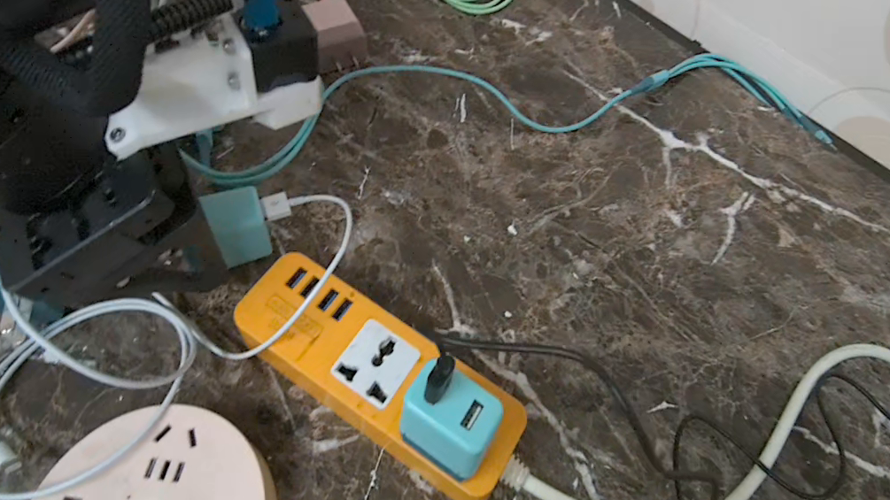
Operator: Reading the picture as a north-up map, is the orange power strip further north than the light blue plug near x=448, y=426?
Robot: yes
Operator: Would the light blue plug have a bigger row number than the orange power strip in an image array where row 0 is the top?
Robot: yes
